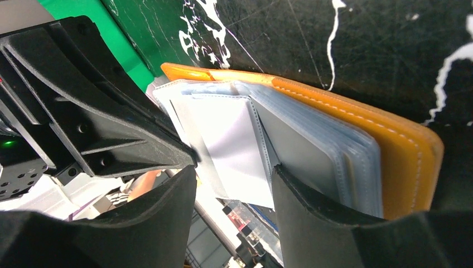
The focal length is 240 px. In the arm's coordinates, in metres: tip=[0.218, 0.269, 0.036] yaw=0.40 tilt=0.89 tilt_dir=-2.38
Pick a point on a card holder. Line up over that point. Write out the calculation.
Card holder: at (411, 145)
Where the gripper would land: (238, 163)
Error right in the picture: about 0.046 m
Error up in the picture: about 0.087 m
Picture right, in the arm's axes = (cos(yaw), sin(yaw)) = (cos(0.40), sin(0.40)) = (0.921, 0.389)
Picture up, in the arm's axes = (-sin(yaw), cos(yaw)) = (-0.389, 0.921)
Move = error right * picture right + error up * picture up = 0.046 * (0.921, 0.389) + 0.087 * (-0.389, 0.921) = (0.009, 0.098) m
Goal = tip + move = (0.218, 0.269) + (0.009, 0.098) = (0.227, 0.367) m
Length of the move = sqrt(0.009^2 + 0.098^2) = 0.098 m
Lined up already (within 0.02 m)? 0.098 >= 0.02, so no
